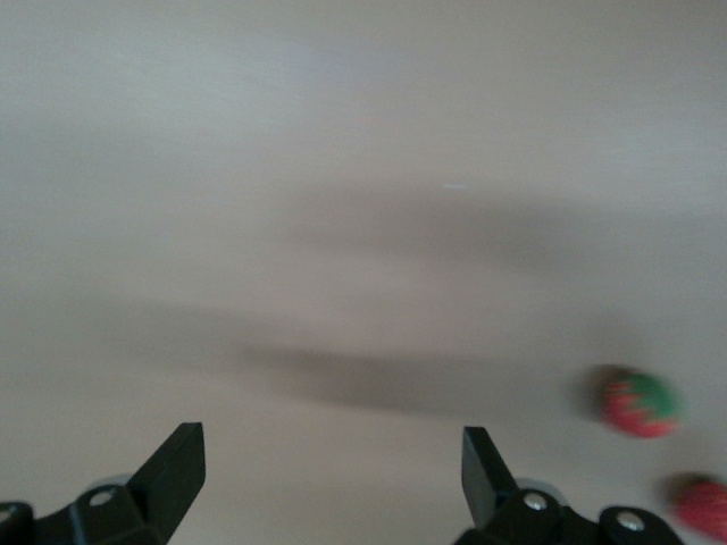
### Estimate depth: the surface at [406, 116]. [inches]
Approx. 8.0 in

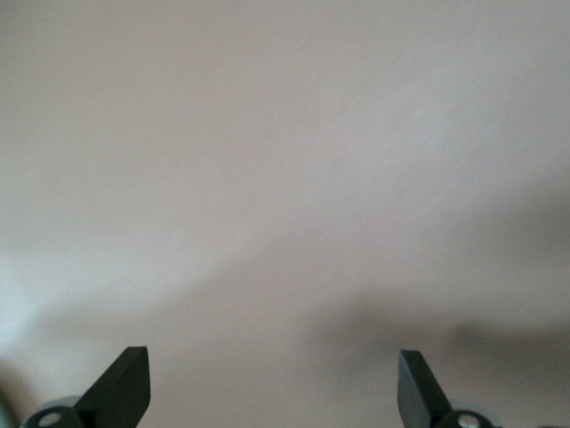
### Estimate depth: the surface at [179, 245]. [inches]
Approx. 11.3 in

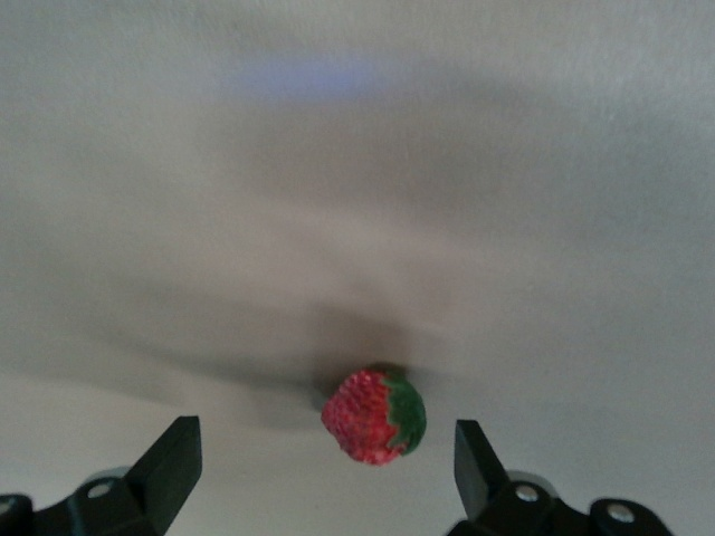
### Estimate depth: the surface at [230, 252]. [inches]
Approx. 5.6 in

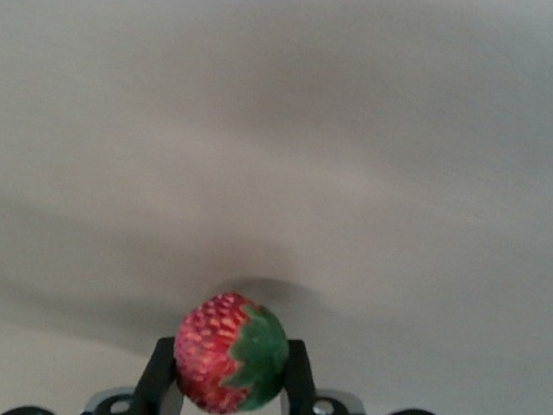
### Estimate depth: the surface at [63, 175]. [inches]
Approx. 5.8 in

